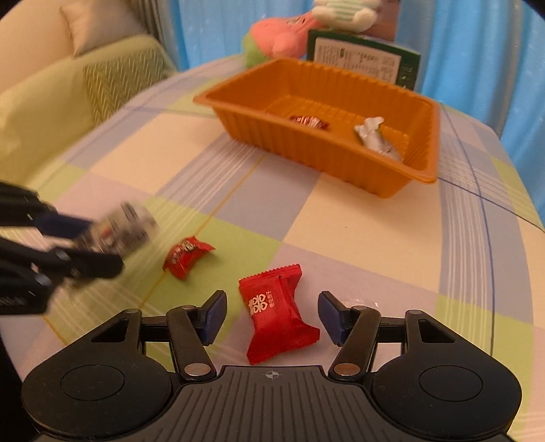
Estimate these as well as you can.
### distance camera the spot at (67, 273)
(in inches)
approximately 4.1 in

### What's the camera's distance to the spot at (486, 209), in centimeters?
approximately 24.4 cm

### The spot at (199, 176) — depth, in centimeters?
approximately 26.7 cm

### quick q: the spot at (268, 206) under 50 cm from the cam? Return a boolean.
true

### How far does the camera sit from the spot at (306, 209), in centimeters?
approximately 23.7 cm

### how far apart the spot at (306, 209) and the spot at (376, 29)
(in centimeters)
approximately 47.2 cm

